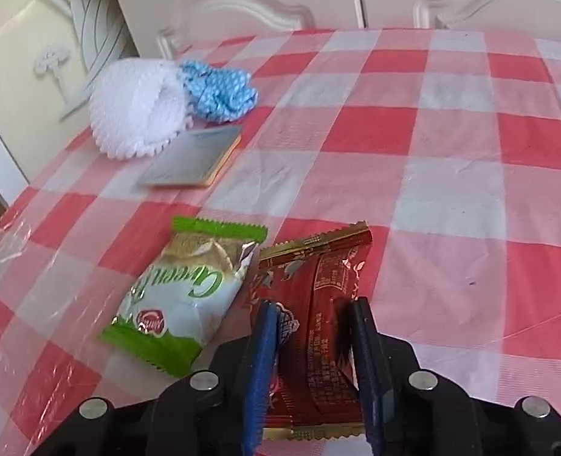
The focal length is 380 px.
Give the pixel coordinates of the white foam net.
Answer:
(135, 108)

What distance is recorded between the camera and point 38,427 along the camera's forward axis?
0.143 meters

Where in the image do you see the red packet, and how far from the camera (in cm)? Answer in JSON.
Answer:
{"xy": [320, 281], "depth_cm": 12.1}

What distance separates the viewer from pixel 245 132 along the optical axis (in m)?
0.271

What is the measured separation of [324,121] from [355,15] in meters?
0.218

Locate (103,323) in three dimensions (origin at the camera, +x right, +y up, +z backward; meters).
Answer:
(-0.096, -0.052, -0.180)

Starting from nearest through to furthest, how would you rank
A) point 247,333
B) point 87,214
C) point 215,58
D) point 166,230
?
1. point 247,333
2. point 166,230
3. point 87,214
4. point 215,58

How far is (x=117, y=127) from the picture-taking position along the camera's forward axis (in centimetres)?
25.3

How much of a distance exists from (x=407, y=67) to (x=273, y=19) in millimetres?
227

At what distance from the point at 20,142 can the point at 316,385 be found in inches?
24.48

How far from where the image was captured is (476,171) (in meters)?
0.181

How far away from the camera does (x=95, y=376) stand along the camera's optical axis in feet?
0.521

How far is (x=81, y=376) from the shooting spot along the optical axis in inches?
6.32

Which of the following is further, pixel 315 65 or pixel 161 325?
pixel 315 65

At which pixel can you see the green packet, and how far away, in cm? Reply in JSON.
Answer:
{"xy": [180, 293], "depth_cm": 15.0}

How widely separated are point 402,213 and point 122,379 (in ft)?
0.517

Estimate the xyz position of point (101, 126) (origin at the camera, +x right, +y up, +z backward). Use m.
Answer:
(-0.141, 0.077, -0.259)

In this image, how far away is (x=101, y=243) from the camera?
0.228 m

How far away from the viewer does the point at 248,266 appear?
16.4 centimetres

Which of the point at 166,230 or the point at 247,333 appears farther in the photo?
the point at 166,230
